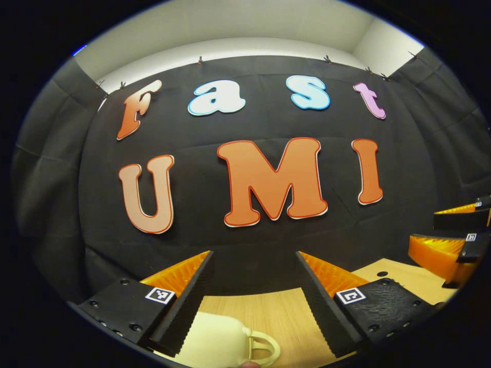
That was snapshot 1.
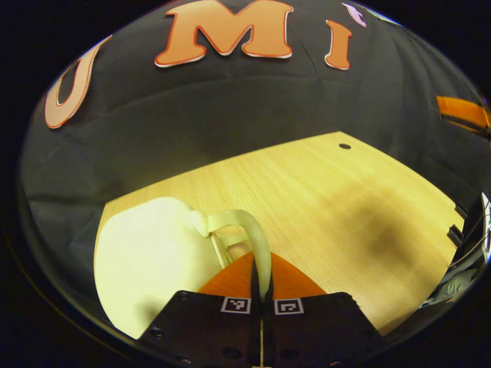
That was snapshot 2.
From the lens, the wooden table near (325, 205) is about 328 mm away.
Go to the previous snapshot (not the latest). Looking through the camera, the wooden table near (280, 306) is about 460 mm away.
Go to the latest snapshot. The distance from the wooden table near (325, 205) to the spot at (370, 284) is 219 mm.
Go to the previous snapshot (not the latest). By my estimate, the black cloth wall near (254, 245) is 570 mm from the camera.
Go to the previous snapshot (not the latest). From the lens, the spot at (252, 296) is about 576 mm away.
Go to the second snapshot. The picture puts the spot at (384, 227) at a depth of 243 mm.
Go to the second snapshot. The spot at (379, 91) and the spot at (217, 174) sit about 769 mm from each other.
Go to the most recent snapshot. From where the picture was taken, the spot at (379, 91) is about 406 mm away.
